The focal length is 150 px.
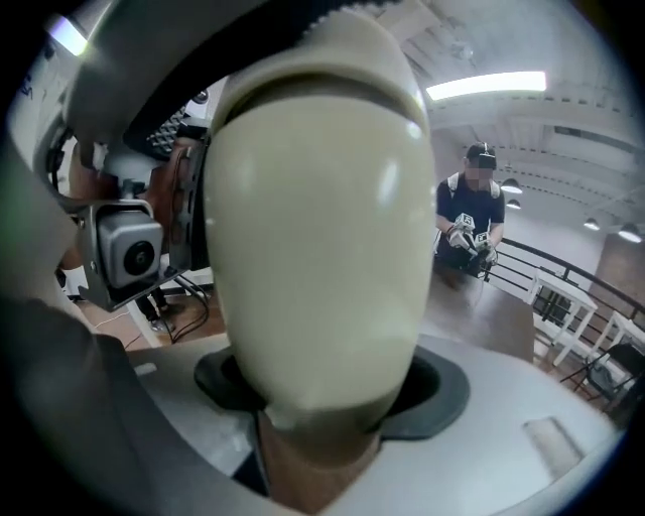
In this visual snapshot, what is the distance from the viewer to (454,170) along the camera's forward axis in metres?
2.547

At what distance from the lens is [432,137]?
2.018 metres

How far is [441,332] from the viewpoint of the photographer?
36.2 cm

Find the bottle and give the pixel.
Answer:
(313, 251)
